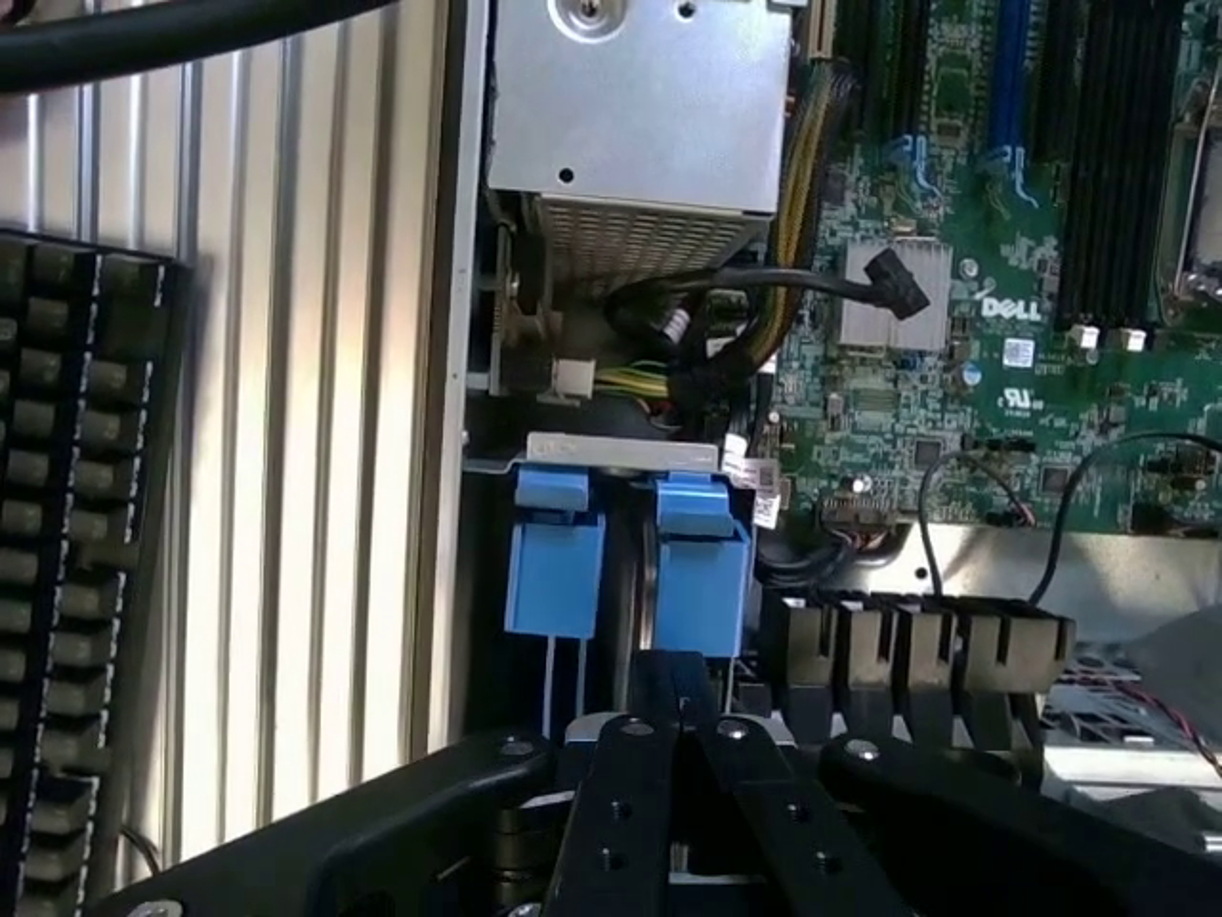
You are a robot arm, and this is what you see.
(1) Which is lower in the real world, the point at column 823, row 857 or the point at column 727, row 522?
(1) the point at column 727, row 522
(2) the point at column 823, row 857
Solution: 1
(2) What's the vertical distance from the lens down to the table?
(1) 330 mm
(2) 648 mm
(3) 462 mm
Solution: 1
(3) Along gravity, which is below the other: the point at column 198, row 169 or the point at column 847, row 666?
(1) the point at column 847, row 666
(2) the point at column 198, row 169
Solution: 2
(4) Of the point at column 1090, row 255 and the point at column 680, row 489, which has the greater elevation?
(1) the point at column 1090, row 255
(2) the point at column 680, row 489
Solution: 2
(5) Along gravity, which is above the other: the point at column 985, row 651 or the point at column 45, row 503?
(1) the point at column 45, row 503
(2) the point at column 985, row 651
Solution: 2
